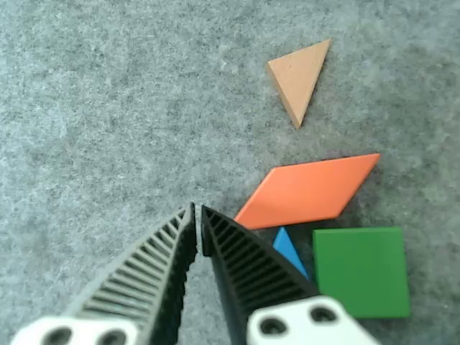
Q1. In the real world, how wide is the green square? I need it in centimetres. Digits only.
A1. 3.6

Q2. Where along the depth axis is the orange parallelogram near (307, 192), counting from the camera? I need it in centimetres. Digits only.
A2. 13.4

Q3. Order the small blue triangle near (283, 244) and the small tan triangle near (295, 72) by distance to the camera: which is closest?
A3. small blue triangle

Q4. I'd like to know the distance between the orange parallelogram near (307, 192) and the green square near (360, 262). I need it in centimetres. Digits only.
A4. 3.6

